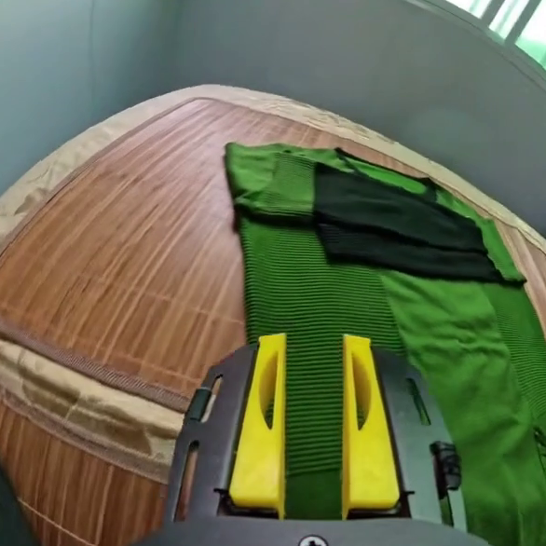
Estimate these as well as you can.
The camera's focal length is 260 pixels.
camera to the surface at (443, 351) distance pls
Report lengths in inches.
9.5
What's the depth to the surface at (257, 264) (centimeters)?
27.2
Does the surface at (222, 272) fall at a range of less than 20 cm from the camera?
nope
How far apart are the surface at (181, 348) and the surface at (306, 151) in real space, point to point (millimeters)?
418
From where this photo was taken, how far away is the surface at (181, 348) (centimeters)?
21.0
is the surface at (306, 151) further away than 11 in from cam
yep
